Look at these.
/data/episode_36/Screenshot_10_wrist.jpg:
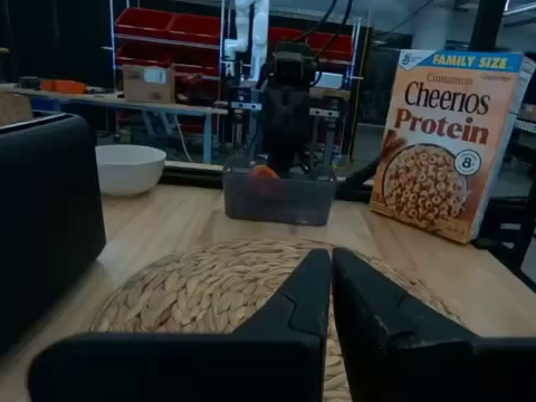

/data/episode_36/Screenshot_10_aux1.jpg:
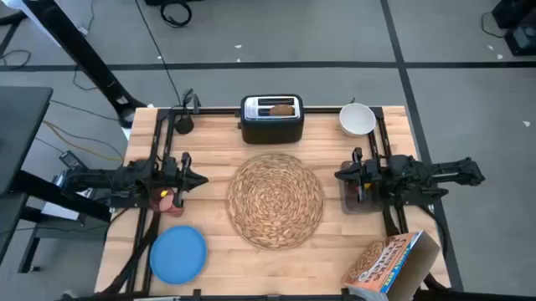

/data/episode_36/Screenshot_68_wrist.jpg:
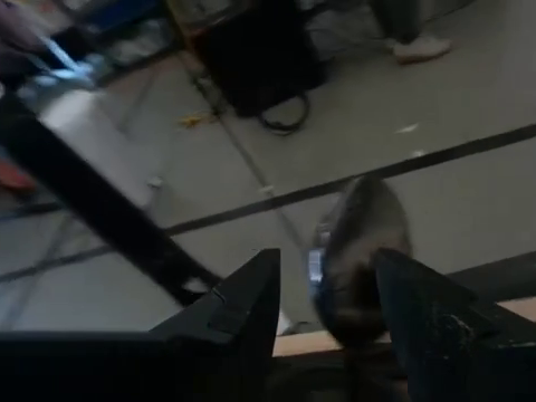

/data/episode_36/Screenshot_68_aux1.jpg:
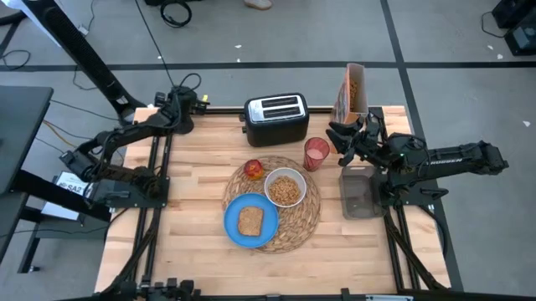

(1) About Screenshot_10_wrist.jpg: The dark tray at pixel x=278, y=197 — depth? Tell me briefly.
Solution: Looks like 61.9 centimetres.
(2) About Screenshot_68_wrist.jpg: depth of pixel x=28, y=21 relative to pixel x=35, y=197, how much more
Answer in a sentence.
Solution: It's 128.3 centimetres farther away.
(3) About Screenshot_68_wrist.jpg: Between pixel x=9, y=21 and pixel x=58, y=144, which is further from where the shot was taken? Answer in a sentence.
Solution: It's pixel x=9, y=21.
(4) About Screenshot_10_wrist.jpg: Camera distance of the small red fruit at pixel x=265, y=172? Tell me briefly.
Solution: 64.4 centimetres from the camera.
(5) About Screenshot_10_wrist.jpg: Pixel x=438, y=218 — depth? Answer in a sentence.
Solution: It's roughly 61.1 centimetres from the lens.
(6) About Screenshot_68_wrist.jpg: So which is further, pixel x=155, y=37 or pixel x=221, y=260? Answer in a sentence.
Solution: Pixel x=155, y=37 is more distant.
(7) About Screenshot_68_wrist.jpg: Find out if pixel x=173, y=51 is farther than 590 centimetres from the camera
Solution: no
